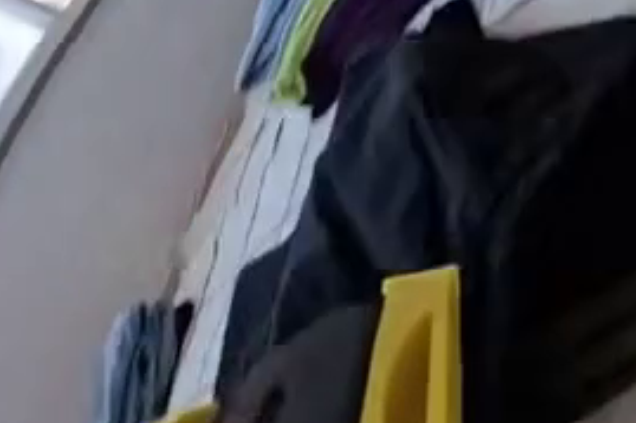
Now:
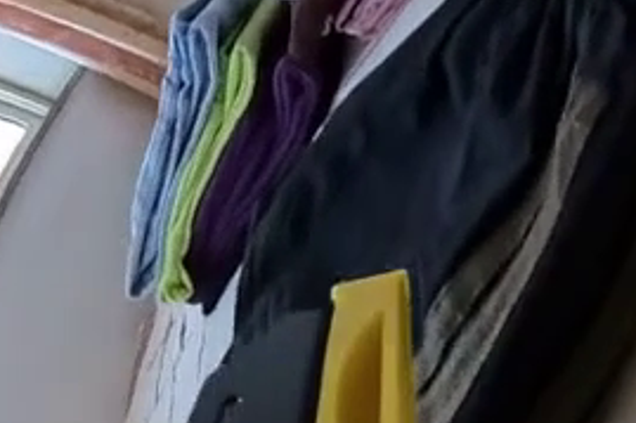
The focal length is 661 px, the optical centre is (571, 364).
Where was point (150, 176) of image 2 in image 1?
out of view
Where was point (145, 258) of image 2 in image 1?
[262, 54]
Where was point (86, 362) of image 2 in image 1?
[162, 161]
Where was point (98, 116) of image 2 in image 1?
out of view
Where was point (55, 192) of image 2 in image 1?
out of view
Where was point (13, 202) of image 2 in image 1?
out of view
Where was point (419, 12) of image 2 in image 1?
out of view
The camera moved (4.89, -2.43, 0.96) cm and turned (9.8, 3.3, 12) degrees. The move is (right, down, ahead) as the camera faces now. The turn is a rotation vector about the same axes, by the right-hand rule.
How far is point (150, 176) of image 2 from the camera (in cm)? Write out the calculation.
Match in image 1: out of view, so can't triangulate
Depth by eye ≈ 62.8 cm
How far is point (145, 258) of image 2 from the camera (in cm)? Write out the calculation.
Match in image 1: (262, 54)
Lens distortion: too large to triangulate
Depth by eye ≈ 68.5 cm
